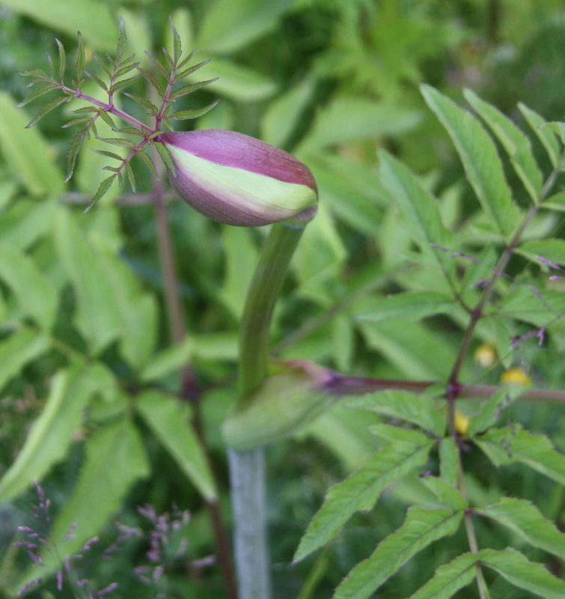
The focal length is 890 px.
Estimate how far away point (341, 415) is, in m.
0.496
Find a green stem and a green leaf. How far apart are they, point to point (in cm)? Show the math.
Green stem: at (263, 308), depth ≈ 30.6 cm
Green leaf: at (96, 492), depth ≈ 42.7 cm
Offset in the image plane ≈ 12.1 cm
Depth offset = 42.7 - 30.6 = 12.1 cm
Total distance = √(offset in the image plane² + depth offset²) = √(12.1² + 12.1²) = 17.1 cm
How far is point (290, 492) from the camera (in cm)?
53.8
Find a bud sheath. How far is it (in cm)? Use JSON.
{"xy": [239, 178], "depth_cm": 25.2}
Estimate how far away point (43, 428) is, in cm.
41.4
